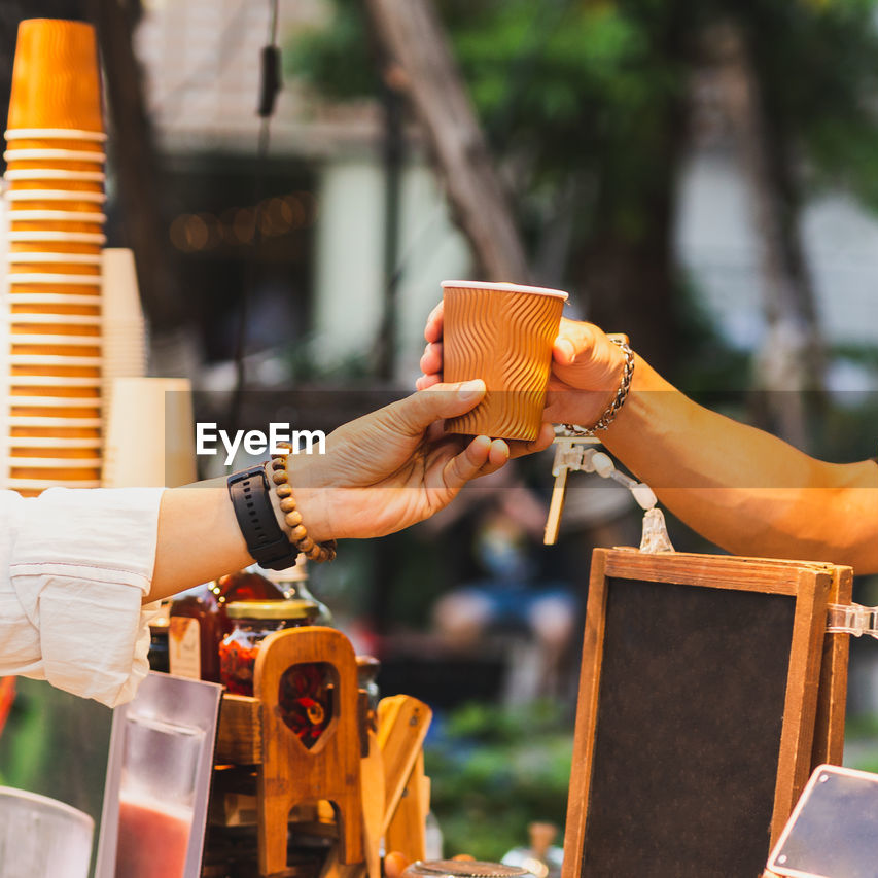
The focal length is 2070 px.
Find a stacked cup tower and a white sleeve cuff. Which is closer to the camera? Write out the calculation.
Stacked cup tower: pixel (57, 259), depth ≈ 152.1 cm
White sleeve cuff: pixel (90, 586), depth ≈ 125.5 cm
Depths: 125.5 < 152.1
Closer: white sleeve cuff
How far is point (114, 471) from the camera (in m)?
1.48
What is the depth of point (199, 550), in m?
1.28
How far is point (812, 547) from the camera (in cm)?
147.7
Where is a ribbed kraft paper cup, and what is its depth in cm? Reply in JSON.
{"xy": [501, 353], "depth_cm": 126.9}
